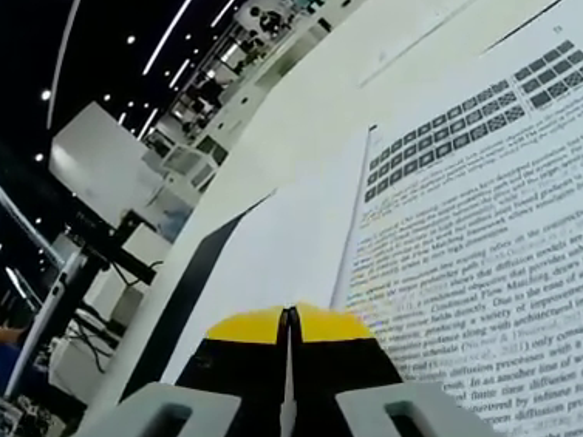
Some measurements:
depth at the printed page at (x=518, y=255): 0.08 m.
